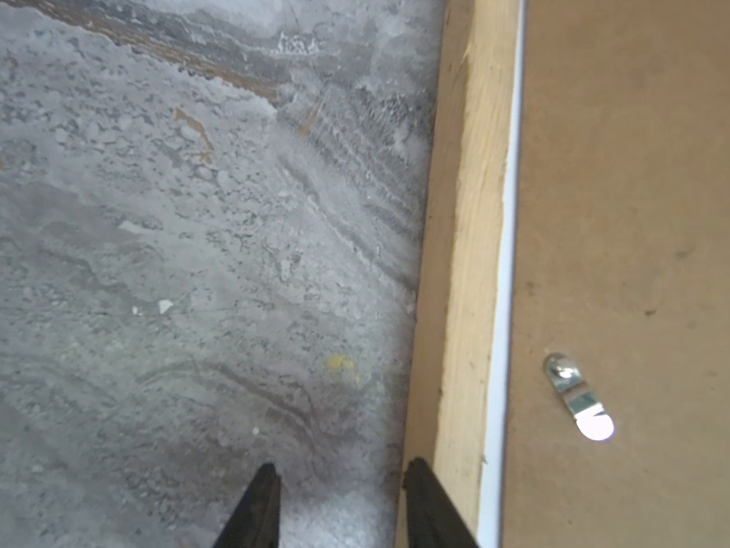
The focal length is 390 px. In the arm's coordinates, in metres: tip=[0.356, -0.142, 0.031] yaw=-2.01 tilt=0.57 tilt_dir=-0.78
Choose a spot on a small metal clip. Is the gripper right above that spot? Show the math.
Small metal clip: at (595, 422)
Going straight down, the gripper lands at: (323, 450)
Error right in the image ≈ 0.088 m
Error up in the image ≈ 0.003 m
Image right, in the arm's axes = (cos(yaw), sin(yaw)) = (cos(-2.01), sin(-2.01)) = (-0.425, -0.905)
Image up, in the arm's axes = (-sin(yaw), cos(yaw)) = (0.905, -0.425)
Move = error right × image right + error up × image up = 0.088 × (-0.425, -0.905) + 0.003 × (0.905, -0.425) = (-0.035, -0.081) m
Target = tip + move = (0.356, -0.142) + (-0.035, -0.081) = (0.321, -0.223) m
Distance to move = √((-0.035)² + (-0.081)²) = 0.088 m
Lined up (within 0.02 m)? 0.088 ≥ 0.02, so no
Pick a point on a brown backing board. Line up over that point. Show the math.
Brown backing board: at (715, 222)
Going straight down, the gripper lands at: (323, 450)
Error right in the image ≈ 0.139 m
Error up in the image ≈ 0.065 m
Image right, in the arm's axes = (cos(yaw), sin(yaw)) = (cos(-2.01), sin(-2.01)) = (-0.425, -0.905)
Image up, in the arm's axes = (-sin(yaw), cos(yaw)) = (0.905, -0.425)
Move = error right × image right + error up × image up = 0.139 × (-0.425, -0.905) + 0.065 × (0.905, -0.425) = (0.000, -0.153) m
Target = tip + move = (0.356, -0.142) + (0.000, -0.153) = (0.356, -0.295) m
Distance to move = √(0.000² + (-0.153)²) = 0.153 m
Lined up already (within 0.02 m)? 0.153 ≥ 0.02, so no
